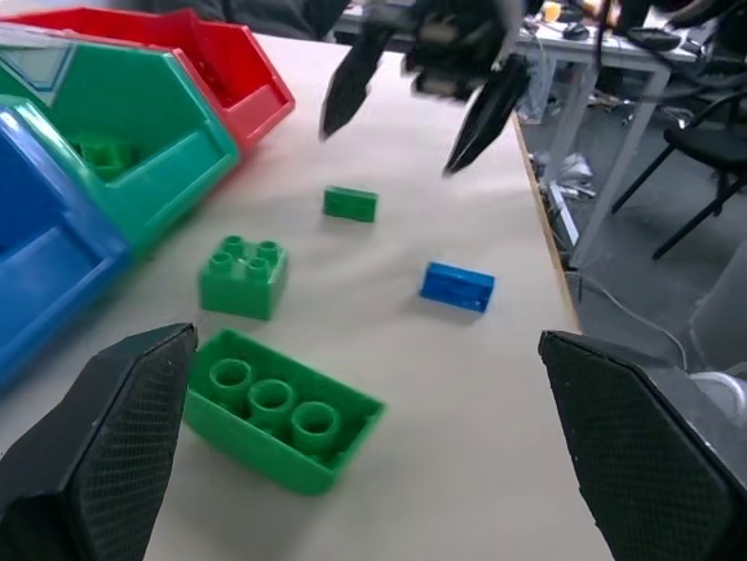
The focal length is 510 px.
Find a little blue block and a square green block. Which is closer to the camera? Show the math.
Little blue block: at (452, 285), depth ≈ 23.5 cm
Square green block: at (263, 407), depth ≈ 14.9 cm
Comparison: 14.9 < 23.5
Answer: square green block
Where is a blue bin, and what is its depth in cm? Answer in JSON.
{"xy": [18, 251], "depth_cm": 16.2}
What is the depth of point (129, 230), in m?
0.203
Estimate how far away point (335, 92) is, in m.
0.306
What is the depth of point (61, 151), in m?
0.190
